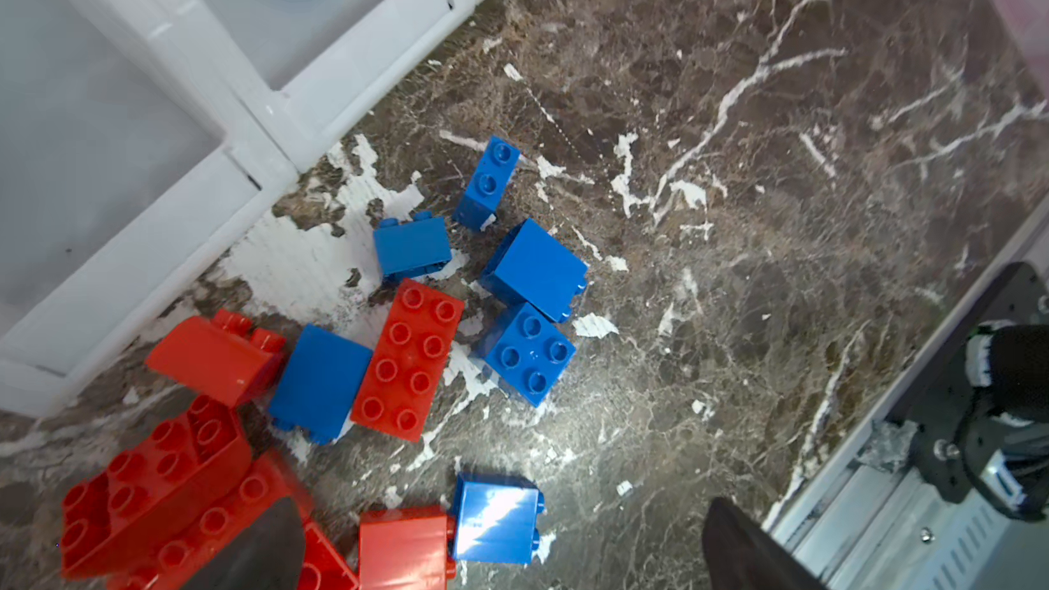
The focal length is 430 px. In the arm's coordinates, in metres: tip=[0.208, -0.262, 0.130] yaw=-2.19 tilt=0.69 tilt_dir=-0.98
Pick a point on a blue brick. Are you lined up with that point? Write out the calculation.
Blue brick: pixel (325, 369)
Where the gripper would land if lowered vertically: (432, 430)
Offset right in the picture: about -0.049 m
Offset up in the picture: about 0.029 m
Picture right, in the arm's axes = (cos(yaw), sin(yaw)) = (cos(-2.19), sin(-2.19)) = (-0.580, -0.814)
Picture up, in the arm's axes = (-sin(yaw), cos(yaw)) = (0.814, -0.580)
Move = offset right * picture right + offset up * picture up = -0.049 * (-0.580, -0.814) + 0.029 * (0.814, -0.580) = (0.052, 0.023) m
Goal = tip + move = (0.208, -0.262) + (0.052, 0.023) = (0.260, -0.239) m
Distance to move = sqrt(0.052^2 + 0.023^2) = 0.057 m
Lined up (within 0.02 m)? 0.057 >= 0.02, so no
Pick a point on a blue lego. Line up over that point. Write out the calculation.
Blue lego: pixel (534, 271)
Where the gripper would land if lowered vertically: (432, 430)
Offset right in the picture: about 0.042 m
Offset up in the picture: about 0.070 m
Picture right, in the arm's axes = (cos(yaw), sin(yaw)) = (cos(-2.19), sin(-2.19)) = (-0.580, -0.814)
Picture up, in the arm's axes = (-sin(yaw), cos(yaw)) = (0.814, -0.580)
Move = offset right * picture right + offset up * picture up = 0.042 * (-0.580, -0.814) + 0.070 * (0.814, -0.580) = (0.033, -0.075) m
Goal = tip + move = (0.208, -0.262) + (0.033, -0.075) = (0.241, -0.337) m
Distance to move = sqrt(0.033^2 + (-0.075)^2) = 0.082 m
Lined up already (within 0.02 m)? 0.082 >= 0.02, so no
